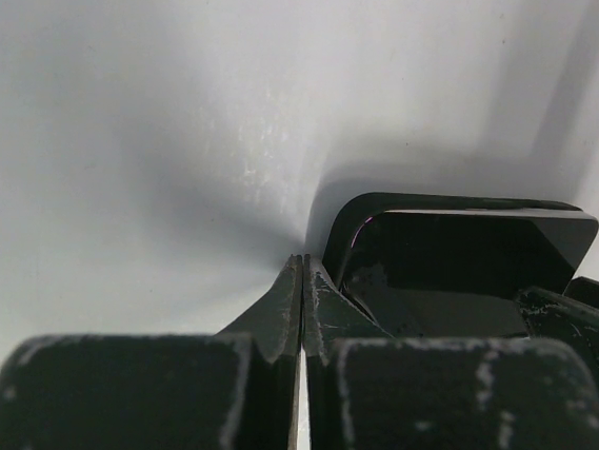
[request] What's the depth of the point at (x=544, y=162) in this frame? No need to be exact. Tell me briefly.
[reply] The camera is 192 mm from the point at (x=544, y=162).
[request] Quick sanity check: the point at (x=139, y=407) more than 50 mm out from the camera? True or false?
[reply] false
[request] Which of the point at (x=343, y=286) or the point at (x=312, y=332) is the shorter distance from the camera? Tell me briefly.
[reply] Should be the point at (x=312, y=332).
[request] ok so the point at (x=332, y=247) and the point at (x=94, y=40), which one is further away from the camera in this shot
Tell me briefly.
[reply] The point at (x=332, y=247) is the farther one.
